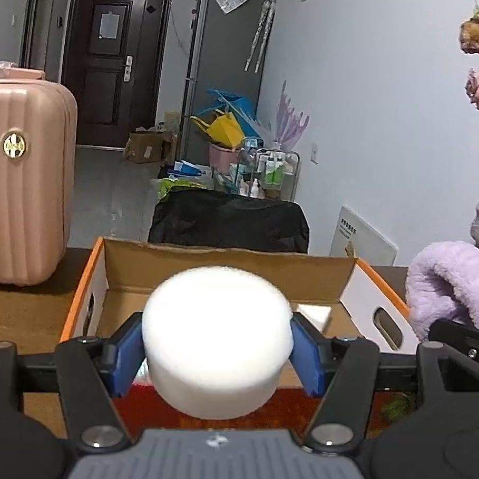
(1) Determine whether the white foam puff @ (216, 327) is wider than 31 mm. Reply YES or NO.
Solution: YES
